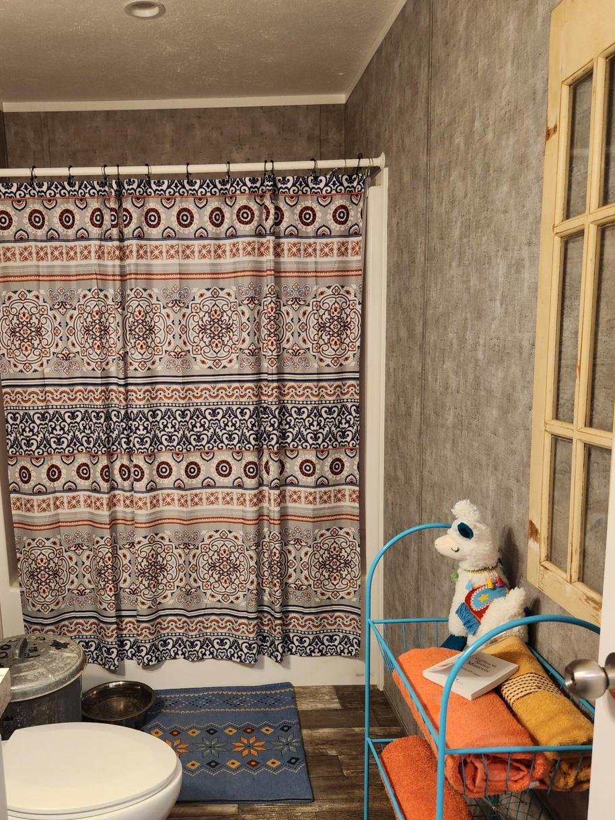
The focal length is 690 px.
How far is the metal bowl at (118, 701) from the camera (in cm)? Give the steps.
Edges: (82, 696), (153, 706)
Physical size ≈ 26.6 cm
Size in the image = √((153 - 82)² + (706 - 696)²) = 72 px
Distance = focal length · physical size / size in the image = 690 · 26.6 / 72 = 254.9 cm
